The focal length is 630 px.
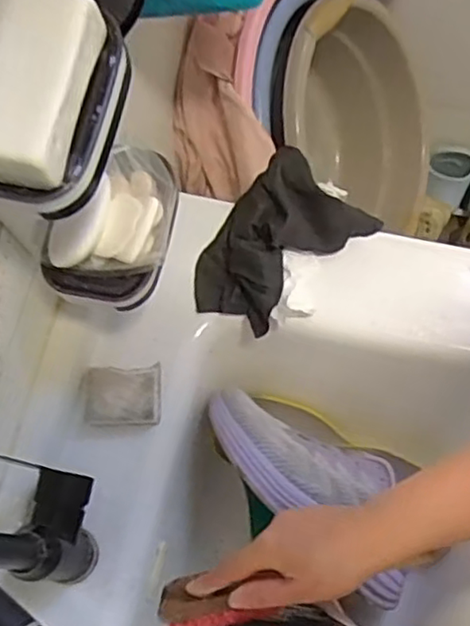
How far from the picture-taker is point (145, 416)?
56.5 cm

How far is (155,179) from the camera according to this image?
20.81 inches

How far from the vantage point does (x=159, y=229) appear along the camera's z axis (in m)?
0.505

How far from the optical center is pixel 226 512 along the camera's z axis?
0.630m

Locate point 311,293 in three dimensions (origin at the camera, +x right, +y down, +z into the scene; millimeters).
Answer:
(74, -15, 599)

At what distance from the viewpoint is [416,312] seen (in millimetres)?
599

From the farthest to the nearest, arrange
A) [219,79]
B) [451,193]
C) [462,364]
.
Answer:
[451,193], [219,79], [462,364]

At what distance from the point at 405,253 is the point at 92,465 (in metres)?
0.355

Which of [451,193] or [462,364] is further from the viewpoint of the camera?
[451,193]

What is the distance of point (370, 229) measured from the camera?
2.017 feet

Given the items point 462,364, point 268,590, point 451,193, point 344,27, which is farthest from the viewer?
point 451,193

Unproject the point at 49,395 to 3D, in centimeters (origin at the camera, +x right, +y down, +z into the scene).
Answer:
(-15.8, 7.6, 56.8)

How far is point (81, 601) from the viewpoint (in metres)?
0.520

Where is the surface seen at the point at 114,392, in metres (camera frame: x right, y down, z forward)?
(-0.106, 0.074, 0.576)

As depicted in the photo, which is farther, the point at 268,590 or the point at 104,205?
the point at 104,205

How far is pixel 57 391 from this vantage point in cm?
57.3

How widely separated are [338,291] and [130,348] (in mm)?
204

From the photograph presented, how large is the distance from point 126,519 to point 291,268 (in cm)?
27.8

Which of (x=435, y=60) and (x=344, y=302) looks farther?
(x=435, y=60)

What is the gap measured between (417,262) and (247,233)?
0.545 feet

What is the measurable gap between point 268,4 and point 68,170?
50.4 cm

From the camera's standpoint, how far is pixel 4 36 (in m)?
0.394

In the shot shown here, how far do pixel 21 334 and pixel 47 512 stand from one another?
15.0 cm
